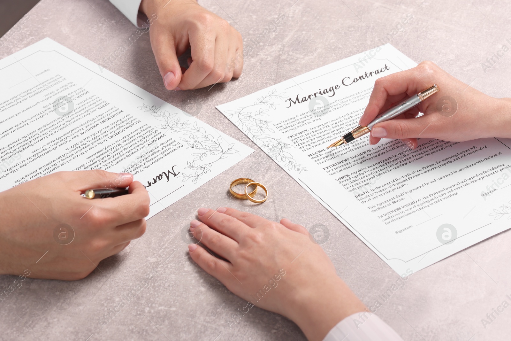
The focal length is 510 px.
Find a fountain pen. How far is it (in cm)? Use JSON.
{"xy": [387, 115], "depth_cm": 56.2}
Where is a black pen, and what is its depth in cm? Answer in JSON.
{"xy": [105, 192], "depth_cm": 48.2}
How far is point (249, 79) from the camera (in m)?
0.660
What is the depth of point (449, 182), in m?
0.550
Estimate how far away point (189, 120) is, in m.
0.605
